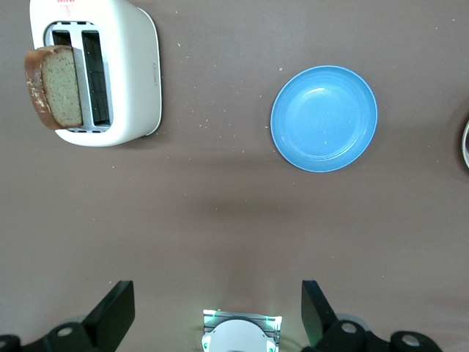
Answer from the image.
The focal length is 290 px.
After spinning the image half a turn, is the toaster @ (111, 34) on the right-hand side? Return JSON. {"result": "yes"}
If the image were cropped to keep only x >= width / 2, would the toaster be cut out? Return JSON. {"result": "yes"}
